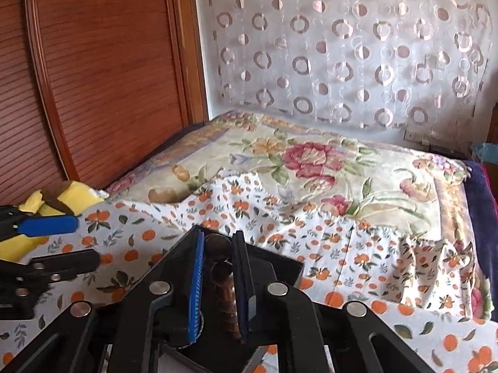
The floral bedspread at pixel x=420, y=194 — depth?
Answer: About 28.6 in
